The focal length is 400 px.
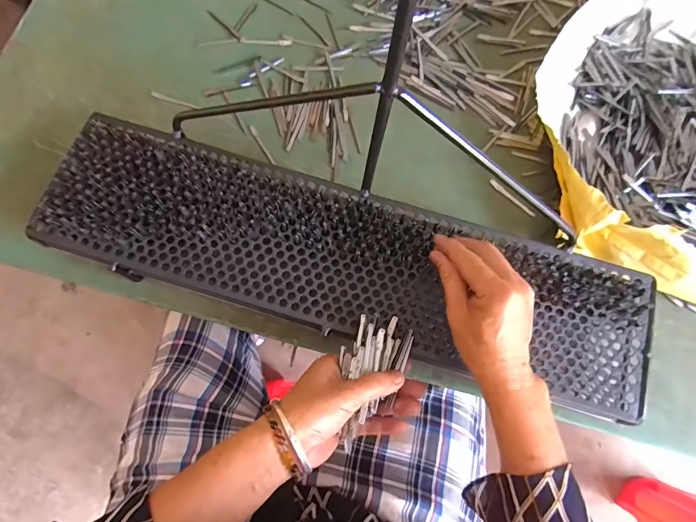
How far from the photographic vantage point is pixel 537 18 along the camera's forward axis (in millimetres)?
565

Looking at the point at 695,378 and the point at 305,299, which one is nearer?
the point at 305,299

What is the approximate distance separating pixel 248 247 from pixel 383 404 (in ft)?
0.637

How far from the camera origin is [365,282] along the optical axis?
0.389 meters

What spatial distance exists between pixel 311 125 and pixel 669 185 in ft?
1.439

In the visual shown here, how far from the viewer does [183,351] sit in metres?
0.503

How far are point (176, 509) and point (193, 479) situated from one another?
21 mm

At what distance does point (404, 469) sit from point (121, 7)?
68.6 cm

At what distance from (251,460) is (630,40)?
69.5 cm

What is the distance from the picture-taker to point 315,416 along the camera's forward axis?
30.4cm

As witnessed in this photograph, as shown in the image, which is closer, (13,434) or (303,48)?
(303,48)

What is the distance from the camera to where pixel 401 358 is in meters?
0.363

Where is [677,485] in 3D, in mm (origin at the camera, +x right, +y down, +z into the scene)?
(830, 567, 996)

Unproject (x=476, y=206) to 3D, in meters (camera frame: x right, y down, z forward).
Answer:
(0.157, -0.067, 0.489)

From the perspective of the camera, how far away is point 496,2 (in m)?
0.559

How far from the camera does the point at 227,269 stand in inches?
15.22

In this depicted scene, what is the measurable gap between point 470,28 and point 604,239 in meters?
0.337

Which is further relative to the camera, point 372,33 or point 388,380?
point 372,33

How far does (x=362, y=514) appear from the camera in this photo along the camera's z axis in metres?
0.376

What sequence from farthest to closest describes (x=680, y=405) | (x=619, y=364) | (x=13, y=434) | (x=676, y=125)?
(x=13, y=434) > (x=676, y=125) > (x=680, y=405) > (x=619, y=364)

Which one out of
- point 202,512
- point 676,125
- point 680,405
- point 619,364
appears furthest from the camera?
point 676,125

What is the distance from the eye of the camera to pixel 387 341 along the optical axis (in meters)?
0.367

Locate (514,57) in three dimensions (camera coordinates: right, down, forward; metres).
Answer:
(0.227, -0.277, 0.546)
